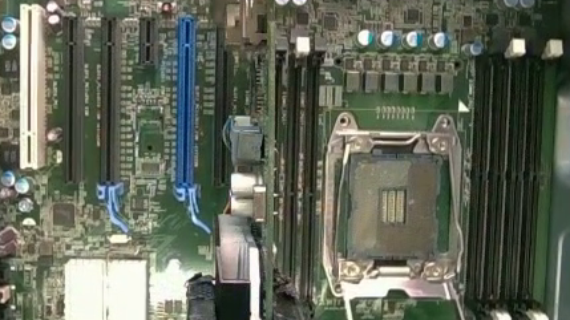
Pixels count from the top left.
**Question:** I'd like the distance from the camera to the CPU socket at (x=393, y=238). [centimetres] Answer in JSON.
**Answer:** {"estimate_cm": 29}

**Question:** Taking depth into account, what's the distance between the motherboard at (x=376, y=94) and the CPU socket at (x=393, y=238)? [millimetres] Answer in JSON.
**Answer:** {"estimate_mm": 80}

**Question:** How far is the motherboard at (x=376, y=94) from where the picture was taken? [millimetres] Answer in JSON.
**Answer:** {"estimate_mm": 287}

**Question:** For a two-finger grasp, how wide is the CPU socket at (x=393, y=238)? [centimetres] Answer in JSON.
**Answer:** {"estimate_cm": 8}

